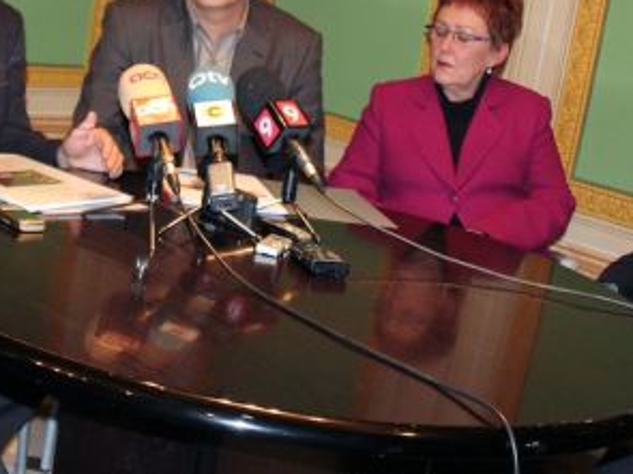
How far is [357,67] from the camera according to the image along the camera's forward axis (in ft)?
15.8

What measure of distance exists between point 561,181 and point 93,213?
1.52m

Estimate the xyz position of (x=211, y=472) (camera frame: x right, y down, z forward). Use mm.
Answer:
(-170, 383, 2290)

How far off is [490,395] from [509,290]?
2.19 ft

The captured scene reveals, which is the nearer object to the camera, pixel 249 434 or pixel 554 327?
pixel 249 434

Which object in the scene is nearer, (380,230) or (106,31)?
(380,230)

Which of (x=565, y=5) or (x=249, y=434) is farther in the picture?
(x=565, y=5)

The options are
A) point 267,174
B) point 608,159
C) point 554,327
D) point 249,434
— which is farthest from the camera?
point 608,159

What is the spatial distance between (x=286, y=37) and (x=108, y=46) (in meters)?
0.48

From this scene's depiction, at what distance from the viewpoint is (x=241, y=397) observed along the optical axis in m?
1.76

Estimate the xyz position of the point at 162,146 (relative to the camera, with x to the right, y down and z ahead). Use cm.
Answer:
(-28, -16, 252)

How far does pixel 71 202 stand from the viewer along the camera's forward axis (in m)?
2.59

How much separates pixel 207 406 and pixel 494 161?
203 centimetres

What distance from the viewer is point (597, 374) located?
6.99 ft

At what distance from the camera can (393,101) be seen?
369 centimetres

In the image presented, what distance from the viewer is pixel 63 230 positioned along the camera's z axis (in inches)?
97.0

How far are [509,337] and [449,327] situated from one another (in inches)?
3.6

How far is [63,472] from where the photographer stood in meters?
2.52

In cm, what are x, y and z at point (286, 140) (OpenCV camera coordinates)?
(-6, -18, 263)

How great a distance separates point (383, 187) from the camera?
3700 mm

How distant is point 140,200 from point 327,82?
7.20ft

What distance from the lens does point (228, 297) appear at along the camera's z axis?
7.20ft

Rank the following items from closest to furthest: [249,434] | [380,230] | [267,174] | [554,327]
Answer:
[249,434] < [554,327] < [380,230] < [267,174]
